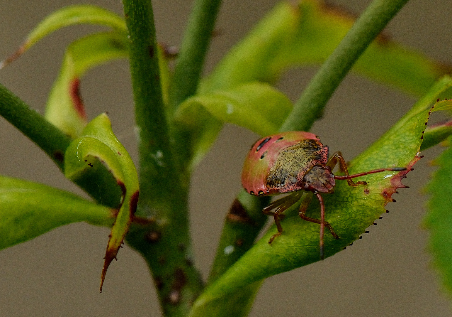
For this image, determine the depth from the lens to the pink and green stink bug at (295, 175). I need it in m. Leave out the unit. 0.053
